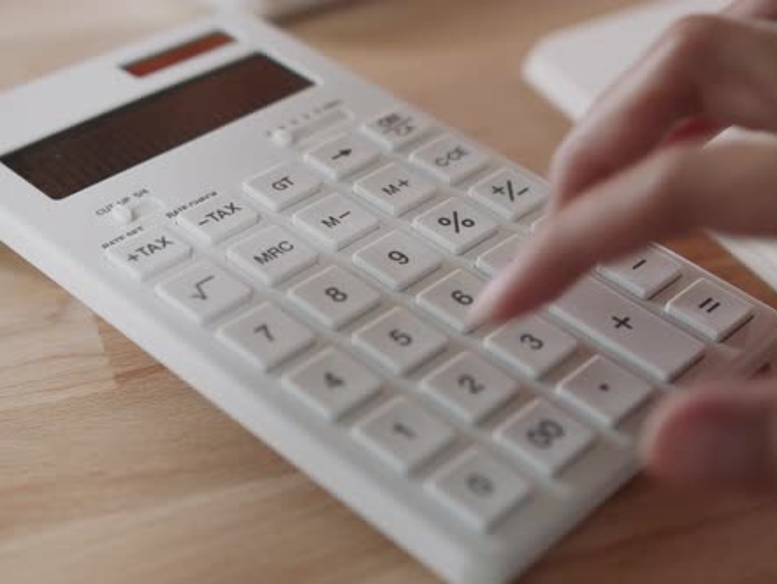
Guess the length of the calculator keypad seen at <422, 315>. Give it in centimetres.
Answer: 11.4 cm.
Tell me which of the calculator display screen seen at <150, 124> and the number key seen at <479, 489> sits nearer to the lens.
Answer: The number key.
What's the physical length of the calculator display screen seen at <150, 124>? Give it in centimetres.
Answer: 7.2 cm.
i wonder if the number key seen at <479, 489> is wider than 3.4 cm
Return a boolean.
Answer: False
